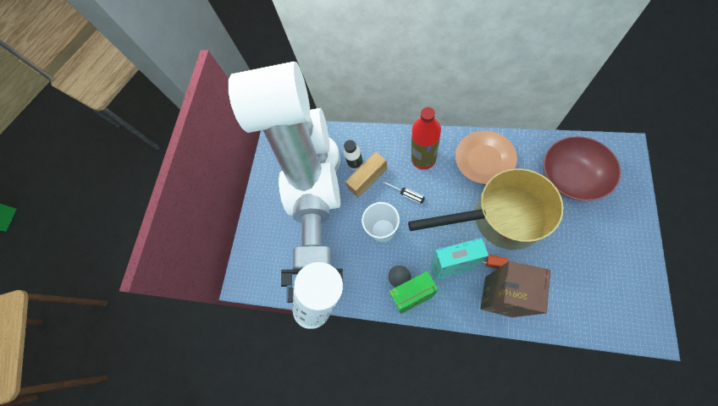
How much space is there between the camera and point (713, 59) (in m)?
1.944

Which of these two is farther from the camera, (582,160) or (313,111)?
(582,160)

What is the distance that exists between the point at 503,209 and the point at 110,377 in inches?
80.96

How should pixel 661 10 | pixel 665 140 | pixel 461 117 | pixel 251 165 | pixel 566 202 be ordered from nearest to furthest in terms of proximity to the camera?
1. pixel 566 202
2. pixel 251 165
3. pixel 461 117
4. pixel 665 140
5. pixel 661 10

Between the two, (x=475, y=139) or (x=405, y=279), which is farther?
(x=475, y=139)

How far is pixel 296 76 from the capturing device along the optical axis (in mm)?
611

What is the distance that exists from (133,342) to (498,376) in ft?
5.953

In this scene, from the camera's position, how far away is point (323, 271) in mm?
568

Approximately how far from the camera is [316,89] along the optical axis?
1.469 metres

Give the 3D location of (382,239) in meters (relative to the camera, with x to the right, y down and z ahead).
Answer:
(0.055, 0.086, 0.825)

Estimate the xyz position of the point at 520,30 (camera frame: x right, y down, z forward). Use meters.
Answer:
(0.488, -0.523, 1.065)

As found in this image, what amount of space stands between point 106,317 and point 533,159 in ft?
7.196

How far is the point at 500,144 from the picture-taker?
0.916 metres

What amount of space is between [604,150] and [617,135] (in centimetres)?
10.1

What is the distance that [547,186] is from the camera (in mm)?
797

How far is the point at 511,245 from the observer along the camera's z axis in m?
0.796

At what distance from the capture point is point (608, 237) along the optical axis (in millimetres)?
816
